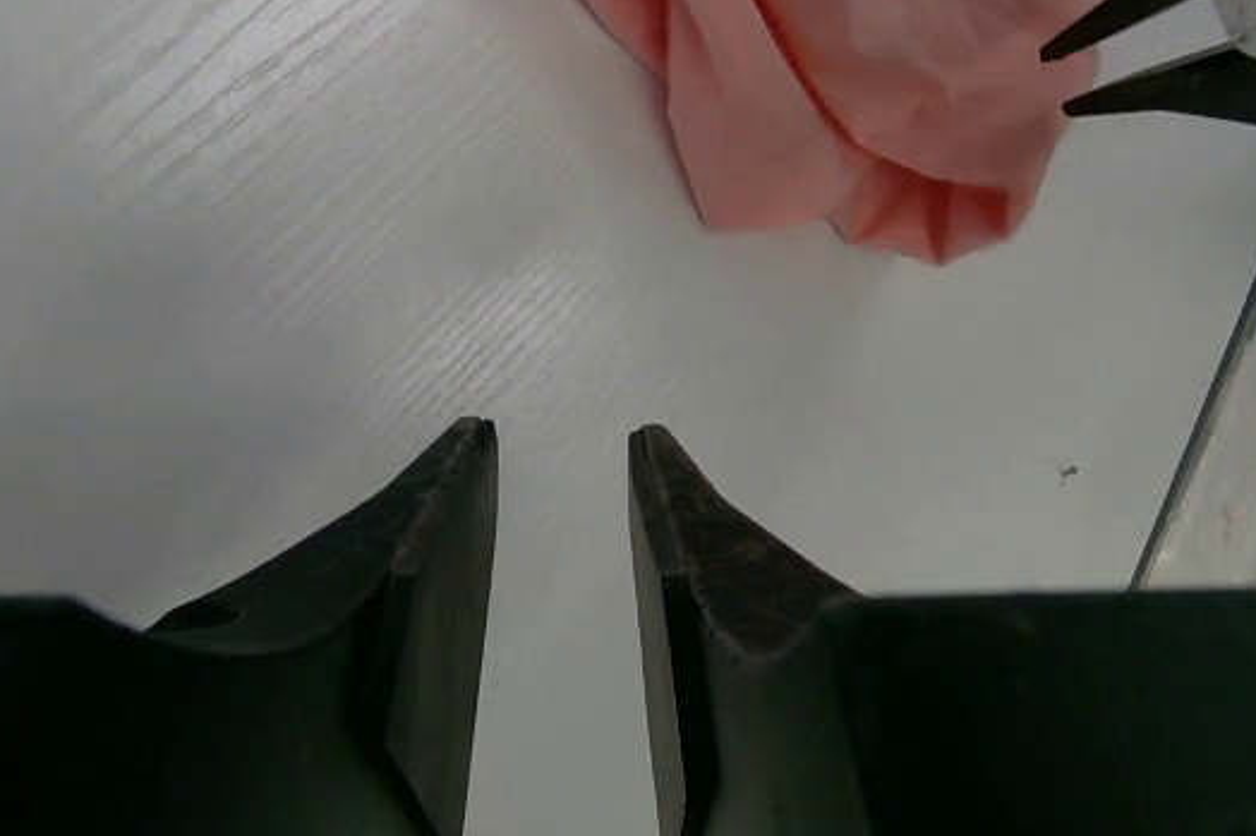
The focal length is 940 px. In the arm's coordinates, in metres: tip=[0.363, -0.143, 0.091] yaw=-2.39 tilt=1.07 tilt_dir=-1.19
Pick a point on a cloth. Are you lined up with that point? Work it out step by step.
Cloth: at (868, 51)
Spot straight below the gripper: (390, 426)
Gap right in the picture ≈ 0.127 m
Gap up in the picture ≈ 0.103 m
Picture right, in the arm's axes = (cos(yaw), sin(yaw)) = (cos(-2.39), sin(-2.39)) = (-0.731, -0.683)
Picture up, in the arm's axes = (-sin(yaw), cos(yaw)) = (0.683, -0.731)
Move = gap right × picture right + gap up × picture up = 0.127 × (-0.731, -0.683) + 0.103 × (0.683, -0.731) = (-0.022, -0.162) m
Target = tip + move = (0.363, -0.143) + (-0.022, -0.162) = (0.341, -0.305) m
Length of the move = √((-0.022)² + (-0.162)²) = 0.163 m
Lined up (within 0.02 m)? 0.163 ≥ 0.02, so no
